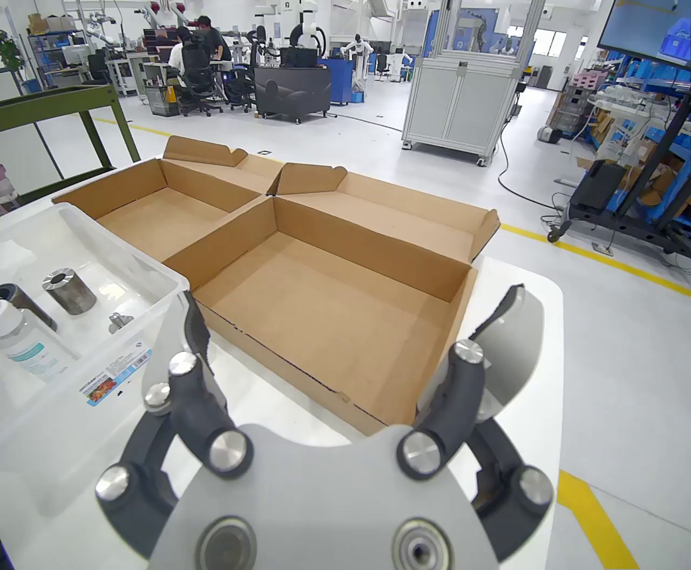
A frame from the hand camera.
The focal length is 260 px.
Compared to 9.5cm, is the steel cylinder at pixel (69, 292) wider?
No.

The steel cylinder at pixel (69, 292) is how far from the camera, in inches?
Roughly 12.0in.

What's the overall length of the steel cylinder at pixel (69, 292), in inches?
Probably 2.5in.

